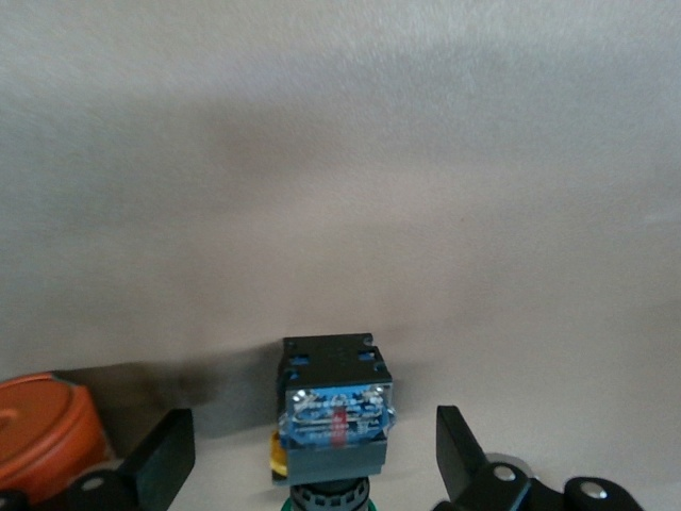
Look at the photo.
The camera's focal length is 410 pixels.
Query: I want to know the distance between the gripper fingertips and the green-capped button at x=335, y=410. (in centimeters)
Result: 4.2cm
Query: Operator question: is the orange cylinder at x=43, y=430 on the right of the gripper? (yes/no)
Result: no
